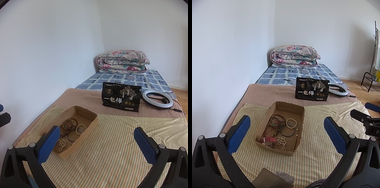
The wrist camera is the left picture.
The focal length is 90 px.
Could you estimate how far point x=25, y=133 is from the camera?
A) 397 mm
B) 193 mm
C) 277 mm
A)
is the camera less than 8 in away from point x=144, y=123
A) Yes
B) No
B)
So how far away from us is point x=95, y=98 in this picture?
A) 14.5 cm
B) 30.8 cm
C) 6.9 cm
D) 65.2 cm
D)
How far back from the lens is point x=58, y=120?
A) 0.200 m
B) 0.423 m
B)
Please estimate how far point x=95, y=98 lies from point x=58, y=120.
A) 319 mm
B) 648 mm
A)
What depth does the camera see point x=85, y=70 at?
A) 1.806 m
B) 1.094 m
B)
